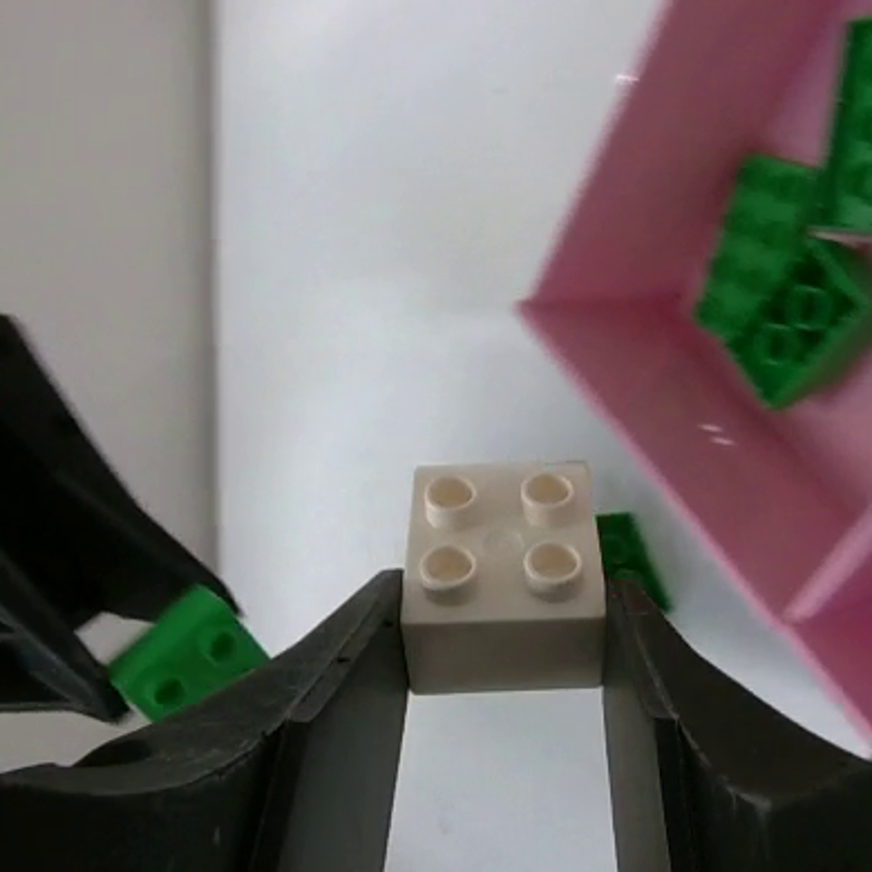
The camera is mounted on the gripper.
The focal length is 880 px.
Which direction, right or left as seen in the image, should the dark green lego @ (195, 651) be nudged to get it farther from the green brick @ (768, 215)?
left
Sweeping your eyes across this photo in one direction, from which side, right or left, should you start so that the dark green lego @ (195, 651) is seen before the green brick @ (768, 215)?
left
